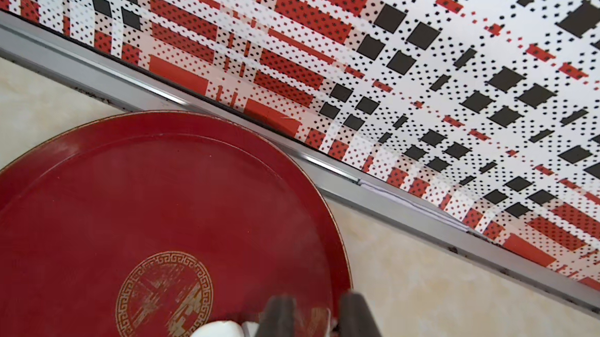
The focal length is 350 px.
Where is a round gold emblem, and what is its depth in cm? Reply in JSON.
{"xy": [166, 291], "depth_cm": 27.5}
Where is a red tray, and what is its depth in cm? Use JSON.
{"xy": [142, 231], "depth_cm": 29.0}
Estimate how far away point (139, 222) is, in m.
0.292
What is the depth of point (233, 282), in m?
0.295
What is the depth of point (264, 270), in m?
0.307
